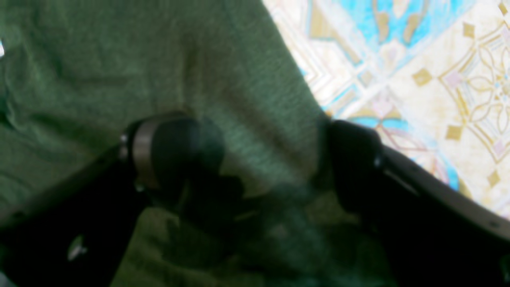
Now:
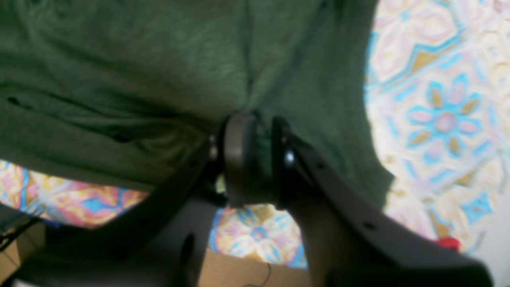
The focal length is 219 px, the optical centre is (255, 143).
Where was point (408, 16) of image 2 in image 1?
out of view
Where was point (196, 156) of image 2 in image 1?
on the gripper
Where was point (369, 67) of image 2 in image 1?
out of view
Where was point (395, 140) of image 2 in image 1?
out of view
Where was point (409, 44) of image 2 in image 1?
out of view
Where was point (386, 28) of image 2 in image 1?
out of view
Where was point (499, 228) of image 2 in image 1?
out of view
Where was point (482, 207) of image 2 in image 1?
out of view
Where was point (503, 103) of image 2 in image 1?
out of view
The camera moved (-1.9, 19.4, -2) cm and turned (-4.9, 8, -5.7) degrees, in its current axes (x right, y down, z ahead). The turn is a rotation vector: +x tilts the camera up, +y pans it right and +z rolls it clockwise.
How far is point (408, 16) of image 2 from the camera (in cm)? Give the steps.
Match in image 1: out of view, so can't triangulate
Depth by eye ~ 16.4 cm
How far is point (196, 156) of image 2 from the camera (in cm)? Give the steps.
Match in image 1: it moves with the camera, so can't triangulate
Depth by eye ~ 8.9 cm
